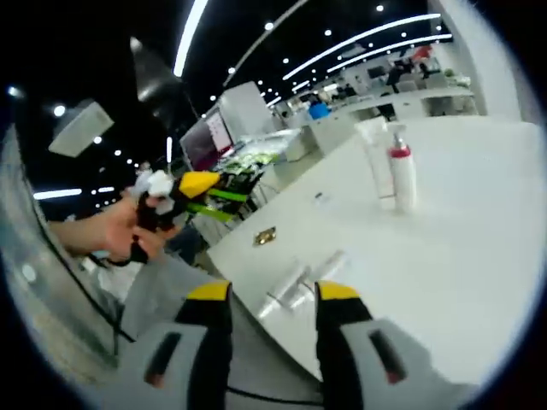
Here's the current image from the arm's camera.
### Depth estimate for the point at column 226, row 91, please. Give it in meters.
around 4.008 meters

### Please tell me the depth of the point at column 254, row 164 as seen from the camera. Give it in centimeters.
around 19.6 centimeters

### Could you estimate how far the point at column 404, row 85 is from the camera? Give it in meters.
around 2.081 meters

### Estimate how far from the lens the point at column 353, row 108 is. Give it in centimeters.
around 241.4 centimeters

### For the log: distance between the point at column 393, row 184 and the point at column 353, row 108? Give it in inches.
around 111.2 inches

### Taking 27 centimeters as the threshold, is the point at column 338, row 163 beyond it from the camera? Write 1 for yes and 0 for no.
1

